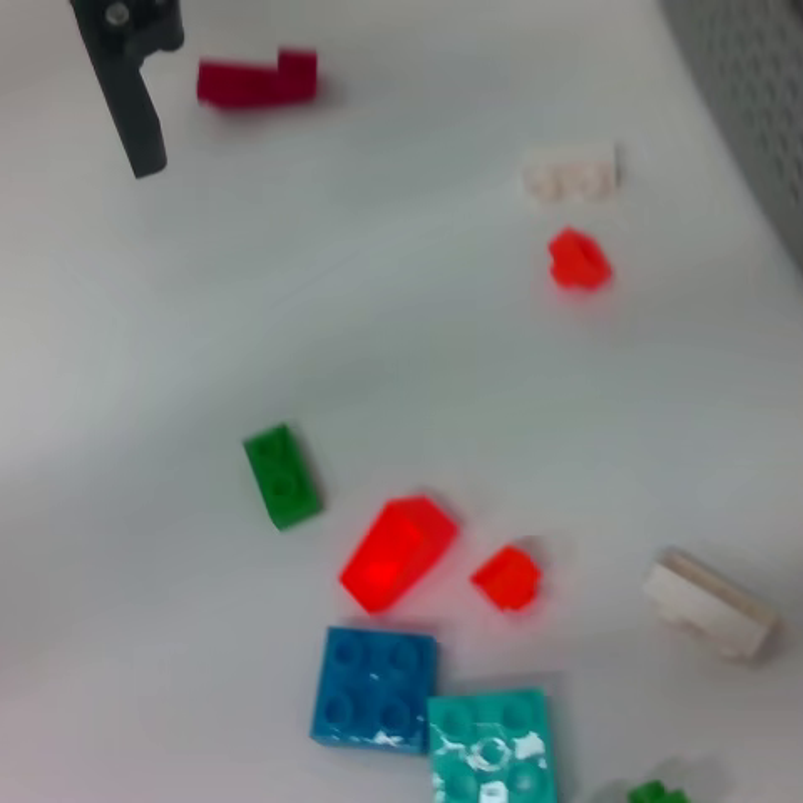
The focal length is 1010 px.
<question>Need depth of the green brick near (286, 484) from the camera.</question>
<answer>12.6 inches</answer>
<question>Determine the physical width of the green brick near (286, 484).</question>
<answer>0.6 inches</answer>
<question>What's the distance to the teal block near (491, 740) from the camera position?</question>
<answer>10.5 inches</answer>
